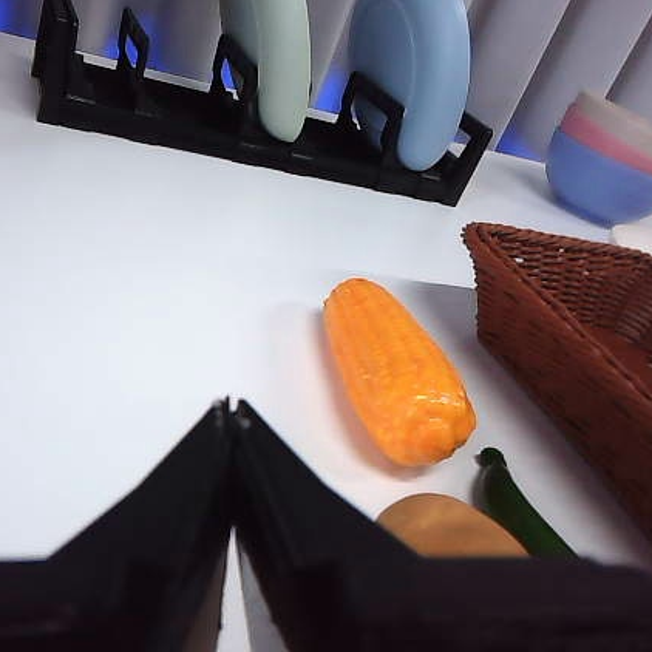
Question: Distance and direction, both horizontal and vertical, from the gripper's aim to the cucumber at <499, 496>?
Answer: 11.8 cm right and 12.4 cm down should do it.

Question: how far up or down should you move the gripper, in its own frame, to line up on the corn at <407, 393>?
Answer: In the gripper frame, the vertical correction needed to align with the corn at <407, 393> is 7.7 cm down.

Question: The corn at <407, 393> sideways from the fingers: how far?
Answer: That's 7.5 cm right.

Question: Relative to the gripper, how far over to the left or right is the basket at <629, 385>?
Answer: 18.2 cm right, approximately.

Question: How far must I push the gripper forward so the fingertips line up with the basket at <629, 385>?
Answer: That'd be 17.1 cm.

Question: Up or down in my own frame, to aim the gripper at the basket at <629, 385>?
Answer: In gripper coordinates, the vertical direction toward the basket at <629, 385> is down.

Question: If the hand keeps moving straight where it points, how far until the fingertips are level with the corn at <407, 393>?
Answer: Something like 14.8 cm.

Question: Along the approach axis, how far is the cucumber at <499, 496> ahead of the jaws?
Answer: Around 14.1 cm forward.

